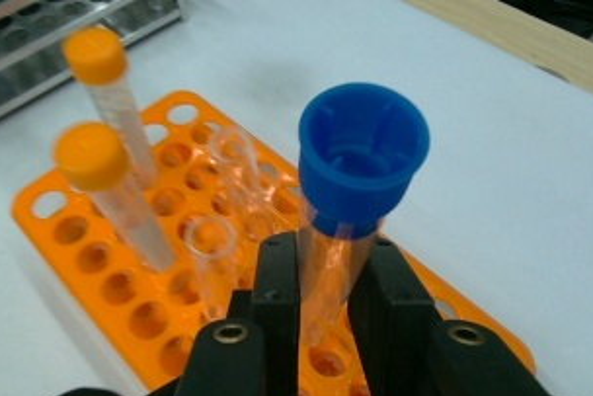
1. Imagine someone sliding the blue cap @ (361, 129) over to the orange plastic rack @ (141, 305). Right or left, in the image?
Left
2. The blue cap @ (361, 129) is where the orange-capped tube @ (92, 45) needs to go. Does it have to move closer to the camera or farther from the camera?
Closer
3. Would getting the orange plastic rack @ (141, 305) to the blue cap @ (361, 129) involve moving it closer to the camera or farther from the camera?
Closer
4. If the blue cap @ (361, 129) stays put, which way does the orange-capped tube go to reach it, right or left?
Right
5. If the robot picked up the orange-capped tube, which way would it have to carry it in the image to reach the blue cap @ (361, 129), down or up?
Down
